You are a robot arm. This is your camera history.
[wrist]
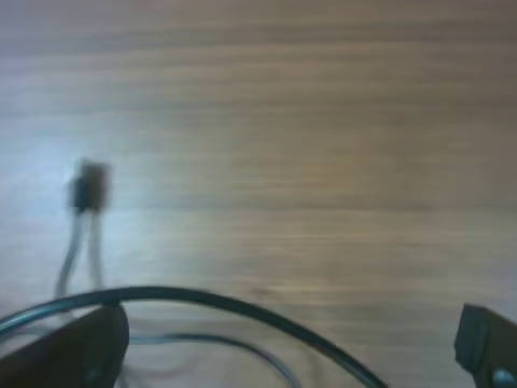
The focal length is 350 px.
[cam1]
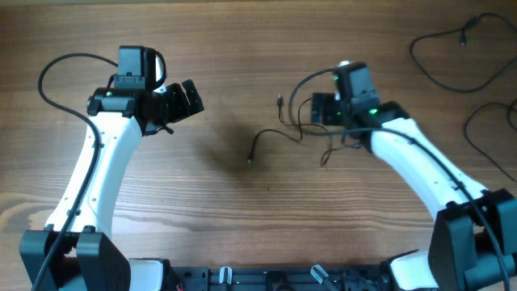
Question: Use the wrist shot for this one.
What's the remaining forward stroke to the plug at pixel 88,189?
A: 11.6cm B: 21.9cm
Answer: A

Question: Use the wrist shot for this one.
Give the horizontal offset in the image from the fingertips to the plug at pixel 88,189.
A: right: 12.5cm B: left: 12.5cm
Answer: B

